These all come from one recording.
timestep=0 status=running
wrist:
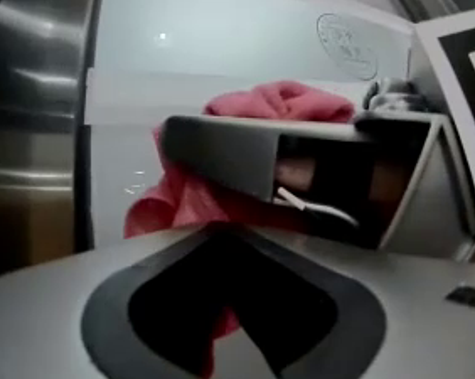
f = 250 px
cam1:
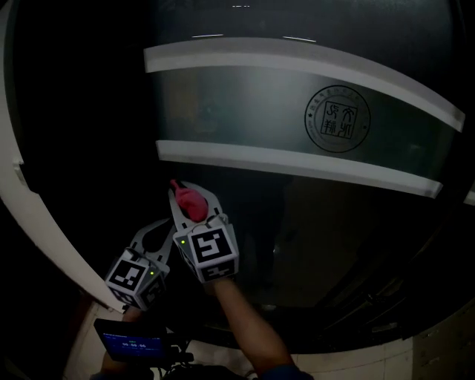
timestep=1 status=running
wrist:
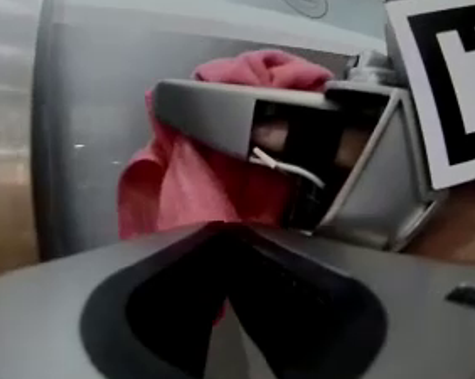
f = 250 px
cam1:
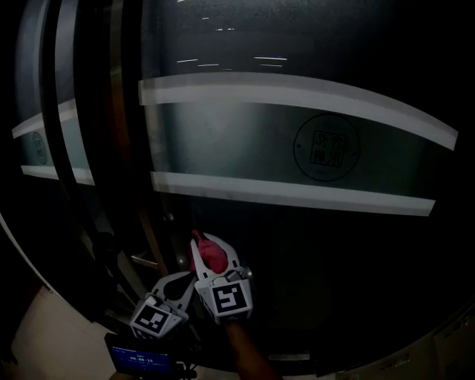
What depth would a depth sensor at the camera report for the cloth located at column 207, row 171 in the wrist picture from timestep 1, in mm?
117 millimeters
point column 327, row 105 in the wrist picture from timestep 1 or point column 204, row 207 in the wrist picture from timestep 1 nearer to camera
Point column 327, row 105 in the wrist picture from timestep 1
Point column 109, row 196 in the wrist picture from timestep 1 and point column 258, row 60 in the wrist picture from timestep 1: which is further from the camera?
Point column 109, row 196 in the wrist picture from timestep 1
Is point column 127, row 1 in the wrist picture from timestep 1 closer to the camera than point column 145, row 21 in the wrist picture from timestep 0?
Yes
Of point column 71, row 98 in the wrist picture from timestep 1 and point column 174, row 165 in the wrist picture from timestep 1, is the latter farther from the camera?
No
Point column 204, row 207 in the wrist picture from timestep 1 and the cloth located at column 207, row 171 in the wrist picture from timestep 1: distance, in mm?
17 millimeters
